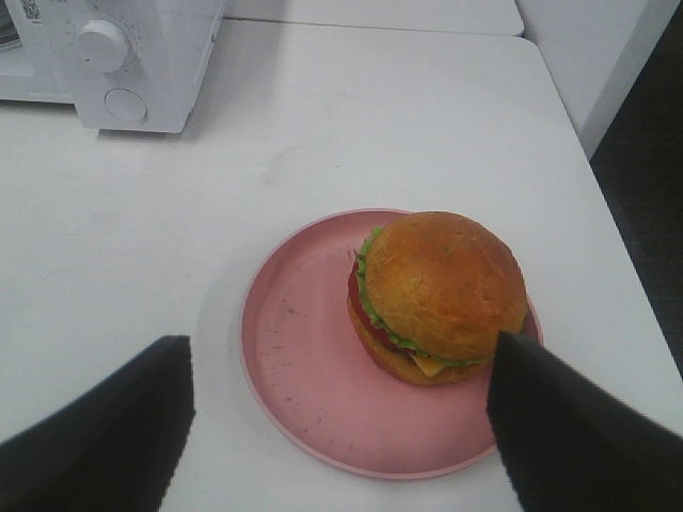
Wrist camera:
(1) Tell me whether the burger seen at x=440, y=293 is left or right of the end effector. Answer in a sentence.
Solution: Relative to the end effector, the burger seen at x=440, y=293 falls on the right.
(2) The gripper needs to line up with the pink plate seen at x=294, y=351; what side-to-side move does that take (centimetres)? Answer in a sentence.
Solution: The lateral move that lines the hand up with the pink plate seen at x=294, y=351 is 3.0 centimetres left.
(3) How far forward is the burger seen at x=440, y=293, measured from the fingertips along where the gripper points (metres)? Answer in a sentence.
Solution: The forward distance from the fingertips along the gripper's axis to the burger seen at x=440, y=293 is 0.174 metres.
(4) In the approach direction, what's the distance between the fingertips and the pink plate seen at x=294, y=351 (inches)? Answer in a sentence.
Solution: The forward offset of the pink plate seen at x=294, y=351 from the gripper's fingertips along the gripper's pointing direction is 9.0 inches.
